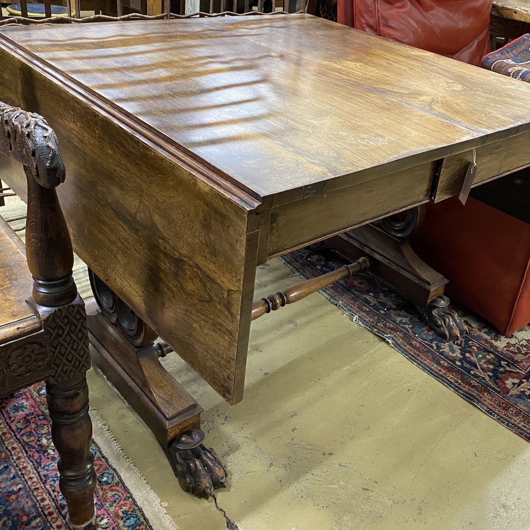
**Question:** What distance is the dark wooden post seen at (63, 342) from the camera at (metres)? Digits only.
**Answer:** 1.59

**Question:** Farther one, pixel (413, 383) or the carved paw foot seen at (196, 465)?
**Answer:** pixel (413, 383)

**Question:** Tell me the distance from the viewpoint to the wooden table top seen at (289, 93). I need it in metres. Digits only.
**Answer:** 1.85

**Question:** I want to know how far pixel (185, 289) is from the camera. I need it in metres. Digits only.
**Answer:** 1.61

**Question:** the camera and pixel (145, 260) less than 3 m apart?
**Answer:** Yes

